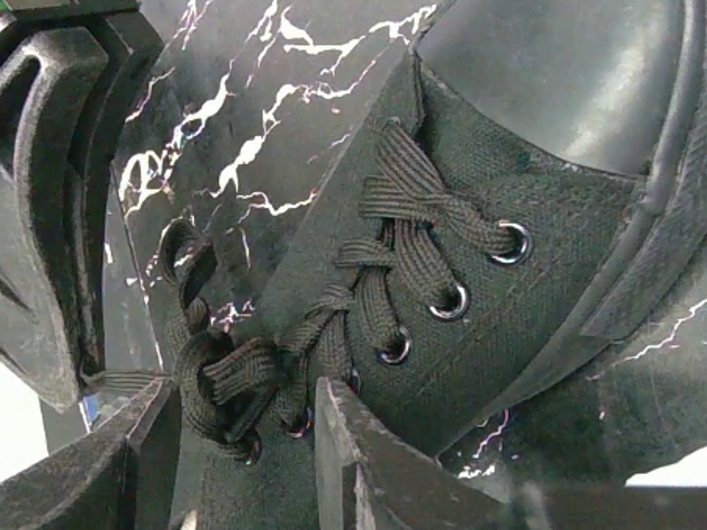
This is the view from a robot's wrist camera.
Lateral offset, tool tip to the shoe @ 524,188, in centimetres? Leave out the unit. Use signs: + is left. -5.7
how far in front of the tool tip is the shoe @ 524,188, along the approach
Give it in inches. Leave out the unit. 0.8
